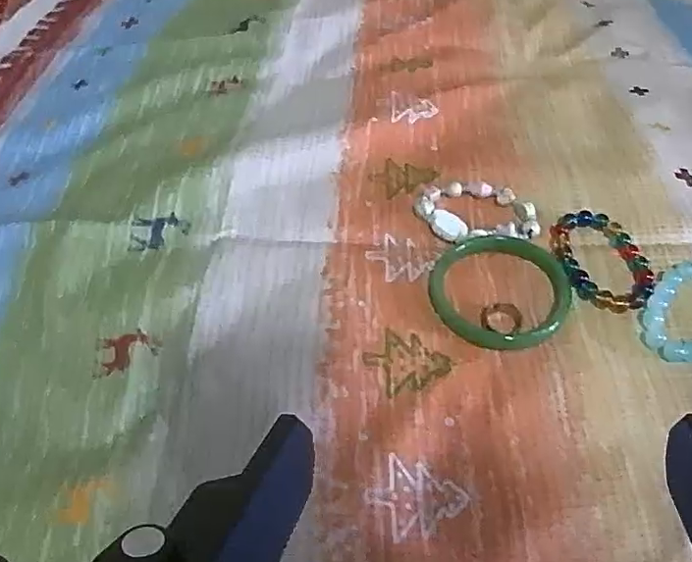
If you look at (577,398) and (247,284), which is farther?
(247,284)

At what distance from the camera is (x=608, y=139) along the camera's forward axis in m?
0.382

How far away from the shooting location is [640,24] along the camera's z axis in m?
0.513

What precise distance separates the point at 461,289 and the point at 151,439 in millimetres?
170

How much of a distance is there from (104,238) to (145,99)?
14.7cm

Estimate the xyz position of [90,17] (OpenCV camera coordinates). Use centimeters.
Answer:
(-27.8, -26.3, 54.4)

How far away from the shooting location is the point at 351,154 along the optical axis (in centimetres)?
37.8

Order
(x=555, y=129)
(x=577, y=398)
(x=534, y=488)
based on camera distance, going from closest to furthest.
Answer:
(x=534, y=488) → (x=577, y=398) → (x=555, y=129)

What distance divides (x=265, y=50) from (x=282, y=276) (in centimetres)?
24.3

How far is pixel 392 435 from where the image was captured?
251 millimetres

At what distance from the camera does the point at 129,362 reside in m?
0.279

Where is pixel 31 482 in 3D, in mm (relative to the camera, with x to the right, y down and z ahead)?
(-147, 88, 237)

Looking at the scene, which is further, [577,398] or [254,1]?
[254,1]

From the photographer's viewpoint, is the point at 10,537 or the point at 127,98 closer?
the point at 10,537

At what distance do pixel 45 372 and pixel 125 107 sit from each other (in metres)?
0.229

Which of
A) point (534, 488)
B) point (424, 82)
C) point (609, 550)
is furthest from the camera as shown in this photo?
point (424, 82)

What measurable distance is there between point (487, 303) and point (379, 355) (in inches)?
2.52

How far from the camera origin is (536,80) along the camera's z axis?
1.436 ft

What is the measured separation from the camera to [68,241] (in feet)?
1.096

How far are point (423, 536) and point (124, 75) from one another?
1.368 ft

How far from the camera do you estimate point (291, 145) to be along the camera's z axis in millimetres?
383

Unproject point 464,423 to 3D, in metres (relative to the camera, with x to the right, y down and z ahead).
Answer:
(0.050, 0.062, 0.255)

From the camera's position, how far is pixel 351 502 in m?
0.230
